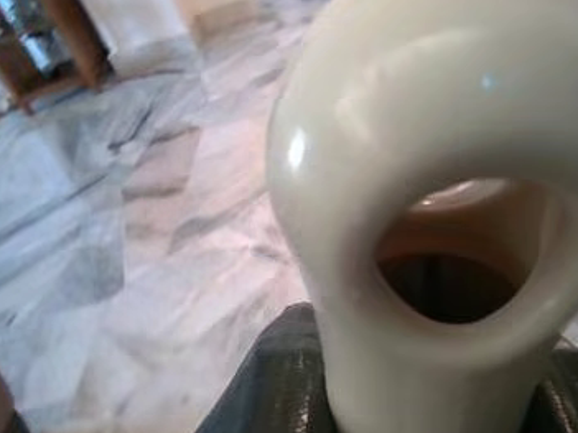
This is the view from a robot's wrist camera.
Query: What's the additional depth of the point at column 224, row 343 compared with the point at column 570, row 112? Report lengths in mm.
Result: 1213 millimetres
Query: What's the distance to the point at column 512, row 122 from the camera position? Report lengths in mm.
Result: 63 millimetres
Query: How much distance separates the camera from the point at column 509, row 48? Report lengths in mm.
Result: 62 millimetres
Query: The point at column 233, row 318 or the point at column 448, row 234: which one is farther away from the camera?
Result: the point at column 233, row 318
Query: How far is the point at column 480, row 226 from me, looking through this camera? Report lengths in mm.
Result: 62 millimetres
